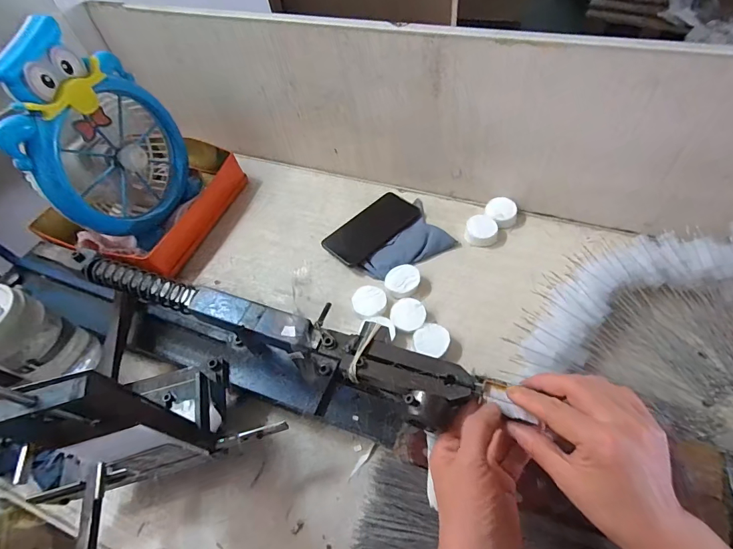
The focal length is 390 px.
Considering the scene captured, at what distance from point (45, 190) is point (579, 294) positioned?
70.7 centimetres

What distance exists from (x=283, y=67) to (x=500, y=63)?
1.075ft

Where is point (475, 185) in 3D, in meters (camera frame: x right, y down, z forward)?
(0.181, -0.147, 0.620)

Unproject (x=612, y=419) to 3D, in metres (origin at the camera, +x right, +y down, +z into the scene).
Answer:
(0.170, 0.099, 0.258)

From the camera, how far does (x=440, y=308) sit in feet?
1.793

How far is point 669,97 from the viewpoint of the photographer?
1.355 ft

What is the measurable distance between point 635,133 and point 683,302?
227 mm

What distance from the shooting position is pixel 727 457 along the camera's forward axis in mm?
366

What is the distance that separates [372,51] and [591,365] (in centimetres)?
49.5

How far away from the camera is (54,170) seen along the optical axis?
52.7cm

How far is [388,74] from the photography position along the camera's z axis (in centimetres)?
53.5

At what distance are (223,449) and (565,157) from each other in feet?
1.872

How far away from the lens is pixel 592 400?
0.892 feet

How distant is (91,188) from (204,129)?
0.252 m

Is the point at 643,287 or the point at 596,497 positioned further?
the point at 643,287

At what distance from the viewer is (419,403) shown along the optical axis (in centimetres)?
31.9

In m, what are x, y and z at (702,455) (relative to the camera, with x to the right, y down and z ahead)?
(0.335, 0.181, 0.369)

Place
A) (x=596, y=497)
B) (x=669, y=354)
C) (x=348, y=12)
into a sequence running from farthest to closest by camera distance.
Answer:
(x=348, y=12), (x=669, y=354), (x=596, y=497)

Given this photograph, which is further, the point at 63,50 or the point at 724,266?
the point at 63,50

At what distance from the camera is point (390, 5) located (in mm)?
1303

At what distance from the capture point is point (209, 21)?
57.6 cm

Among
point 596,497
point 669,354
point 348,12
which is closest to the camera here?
point 596,497

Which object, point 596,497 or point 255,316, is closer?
point 596,497
